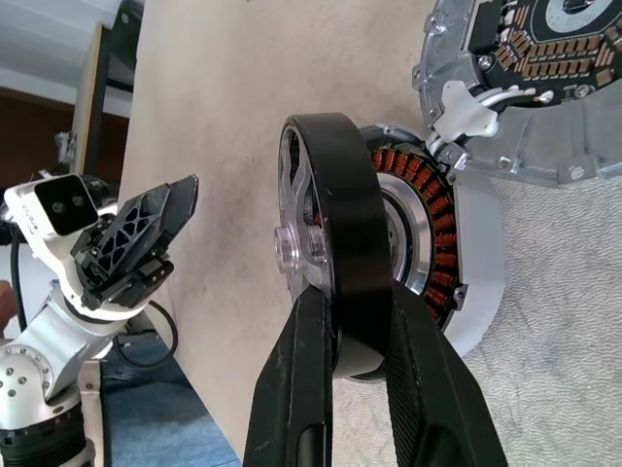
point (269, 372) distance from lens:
69 millimetres
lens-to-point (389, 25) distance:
215 millimetres
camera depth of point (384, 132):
159 millimetres
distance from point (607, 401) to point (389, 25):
201 millimetres
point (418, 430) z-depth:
61 millimetres
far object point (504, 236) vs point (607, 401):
Point (504, 236)
